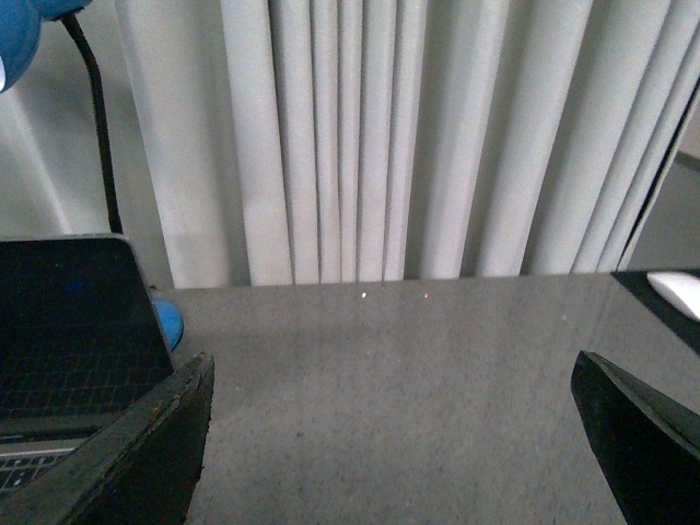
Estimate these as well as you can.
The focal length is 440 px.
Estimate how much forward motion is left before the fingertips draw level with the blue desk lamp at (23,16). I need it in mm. 274 mm.
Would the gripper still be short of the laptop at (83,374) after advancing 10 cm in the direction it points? Yep.
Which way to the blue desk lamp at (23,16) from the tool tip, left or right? Left.
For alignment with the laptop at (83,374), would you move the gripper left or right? Left.
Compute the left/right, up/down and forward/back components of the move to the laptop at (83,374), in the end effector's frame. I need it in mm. Left: 218 mm / down: 172 mm / forward: 175 mm.
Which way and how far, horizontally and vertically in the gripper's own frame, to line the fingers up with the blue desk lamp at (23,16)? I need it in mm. Left: 238 mm / up: 70 mm.
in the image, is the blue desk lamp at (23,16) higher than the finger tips Yep.
